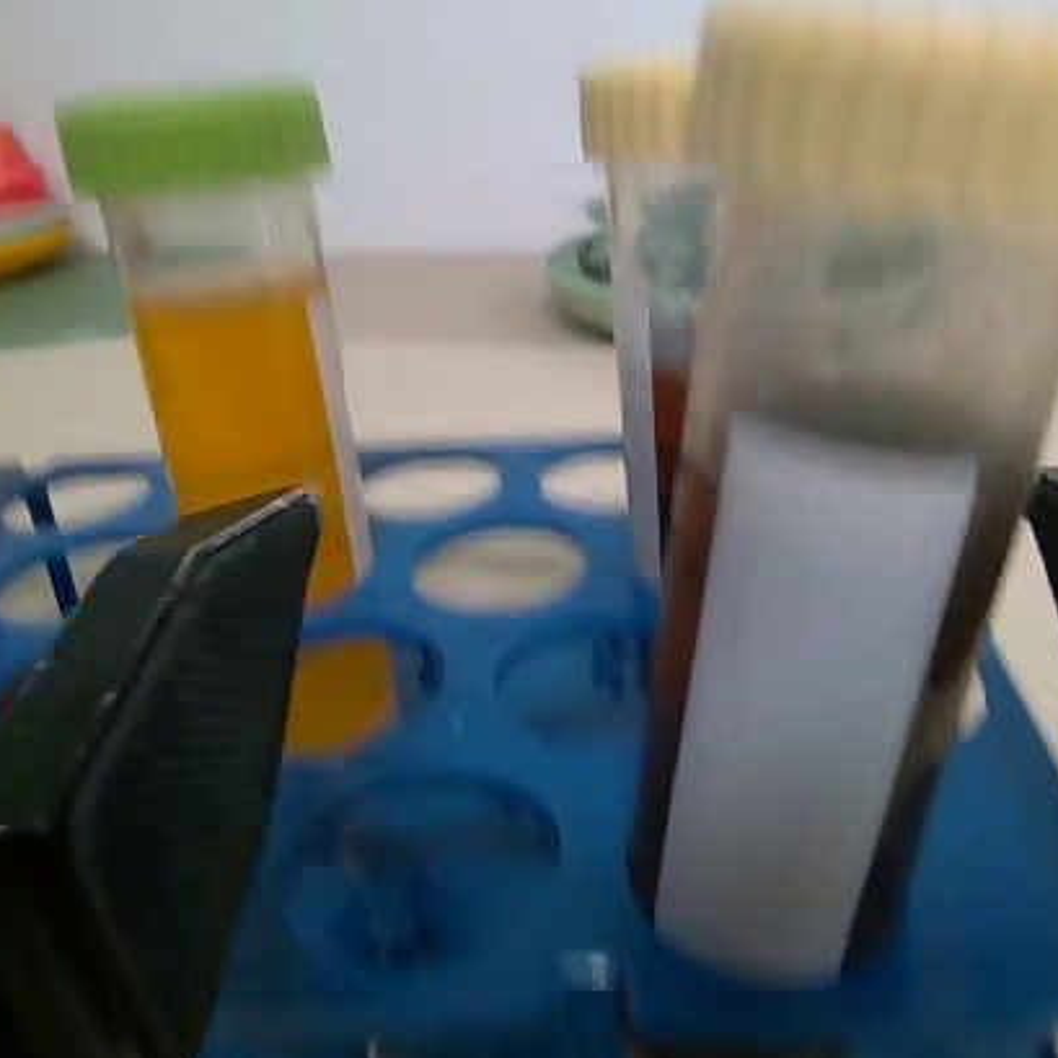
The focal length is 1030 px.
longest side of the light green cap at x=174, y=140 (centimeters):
3.3
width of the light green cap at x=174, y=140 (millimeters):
13
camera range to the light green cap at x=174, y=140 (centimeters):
13.1
